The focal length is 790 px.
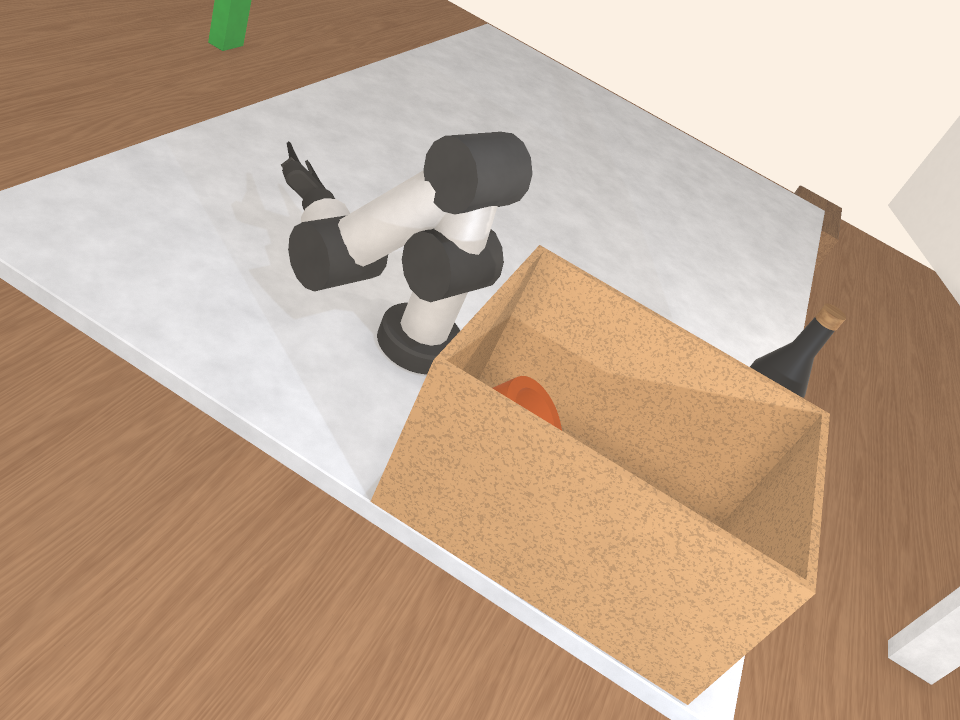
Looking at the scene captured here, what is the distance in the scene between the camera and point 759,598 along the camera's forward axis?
0.726 m

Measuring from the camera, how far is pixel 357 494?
879 millimetres

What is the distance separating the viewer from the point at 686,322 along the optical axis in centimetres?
142.9

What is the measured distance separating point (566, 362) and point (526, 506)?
0.295 m

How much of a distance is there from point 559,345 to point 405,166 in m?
0.613

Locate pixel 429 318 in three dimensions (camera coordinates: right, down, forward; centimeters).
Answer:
(-6.6, -5.4, 102.7)

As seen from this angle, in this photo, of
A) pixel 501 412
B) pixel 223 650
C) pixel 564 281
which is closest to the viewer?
pixel 501 412

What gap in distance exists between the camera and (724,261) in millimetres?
1681

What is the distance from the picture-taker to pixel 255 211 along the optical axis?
119.7 centimetres

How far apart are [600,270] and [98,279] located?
844 mm

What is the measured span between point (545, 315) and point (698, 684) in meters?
0.461

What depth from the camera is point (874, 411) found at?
3.332 m

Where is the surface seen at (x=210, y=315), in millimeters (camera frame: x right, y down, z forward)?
(-340, -56, 999)

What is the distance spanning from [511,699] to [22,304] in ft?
5.234

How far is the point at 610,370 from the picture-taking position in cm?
101.5

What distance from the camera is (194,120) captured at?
3.060m

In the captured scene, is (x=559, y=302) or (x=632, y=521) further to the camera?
(x=559, y=302)

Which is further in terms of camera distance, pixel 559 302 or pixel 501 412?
pixel 559 302

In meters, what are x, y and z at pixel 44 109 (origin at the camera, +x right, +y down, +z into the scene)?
(-1.517, -0.873, 2.756)

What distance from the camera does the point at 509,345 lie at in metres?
1.058

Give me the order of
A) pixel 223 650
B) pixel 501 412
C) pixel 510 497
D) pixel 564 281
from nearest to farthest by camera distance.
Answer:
pixel 501 412
pixel 510 497
pixel 564 281
pixel 223 650

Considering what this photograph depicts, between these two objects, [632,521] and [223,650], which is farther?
[223,650]

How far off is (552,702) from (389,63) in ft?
4.928
